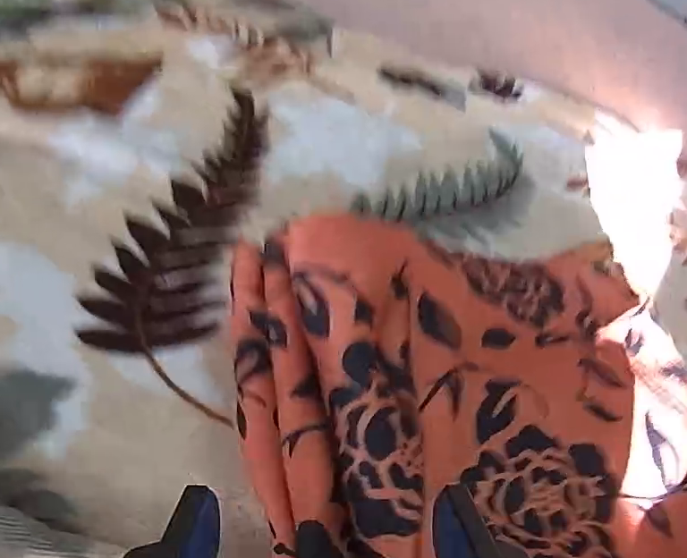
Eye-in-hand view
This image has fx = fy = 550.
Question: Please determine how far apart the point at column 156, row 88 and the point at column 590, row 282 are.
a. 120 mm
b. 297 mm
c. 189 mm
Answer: b.

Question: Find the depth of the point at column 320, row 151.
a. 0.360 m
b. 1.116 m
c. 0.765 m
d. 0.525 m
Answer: a.

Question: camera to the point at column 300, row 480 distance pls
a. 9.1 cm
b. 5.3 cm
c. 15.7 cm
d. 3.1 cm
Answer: c.

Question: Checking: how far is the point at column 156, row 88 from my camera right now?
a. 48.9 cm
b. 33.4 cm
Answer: b.

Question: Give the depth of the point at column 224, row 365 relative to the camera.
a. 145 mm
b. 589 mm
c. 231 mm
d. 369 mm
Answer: c.

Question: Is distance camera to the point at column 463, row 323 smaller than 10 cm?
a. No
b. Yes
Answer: a.

